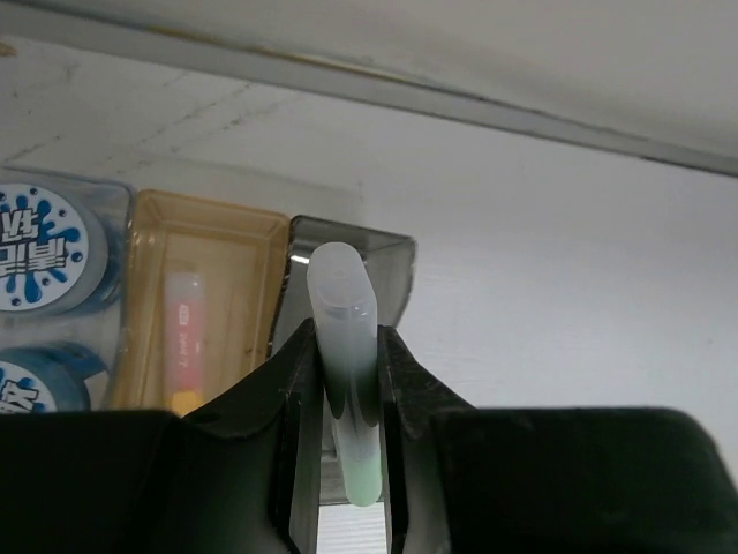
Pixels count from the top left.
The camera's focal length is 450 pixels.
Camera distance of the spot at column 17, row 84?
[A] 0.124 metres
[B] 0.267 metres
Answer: B
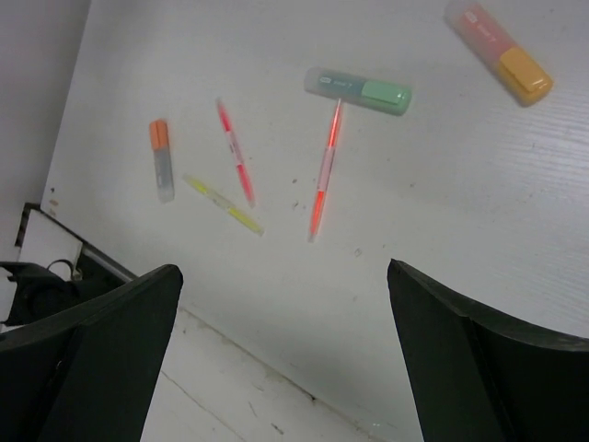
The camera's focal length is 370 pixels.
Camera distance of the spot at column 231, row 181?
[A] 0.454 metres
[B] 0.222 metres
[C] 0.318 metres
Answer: A
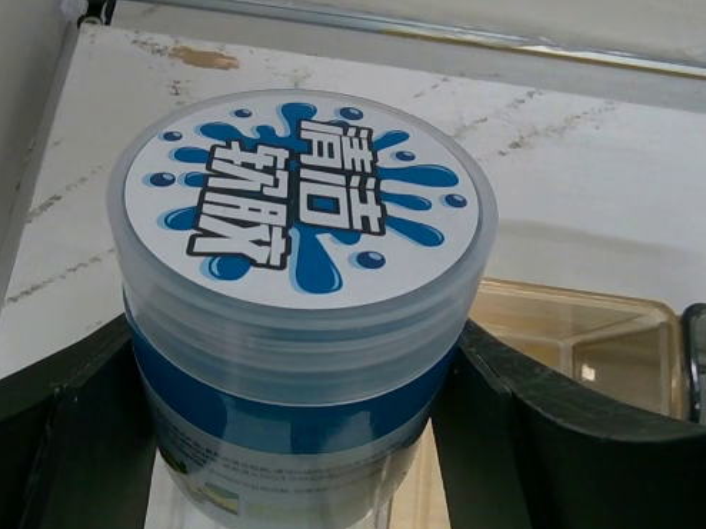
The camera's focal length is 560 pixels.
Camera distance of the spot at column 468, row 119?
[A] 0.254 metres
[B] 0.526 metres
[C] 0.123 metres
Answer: A
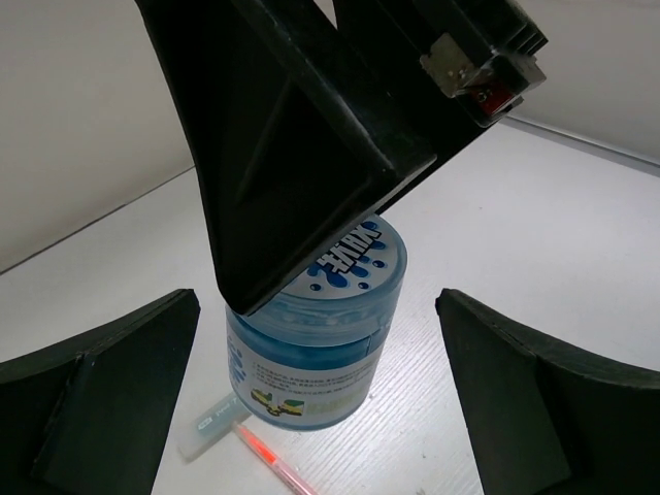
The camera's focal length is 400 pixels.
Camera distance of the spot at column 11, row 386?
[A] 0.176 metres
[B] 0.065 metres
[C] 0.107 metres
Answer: B
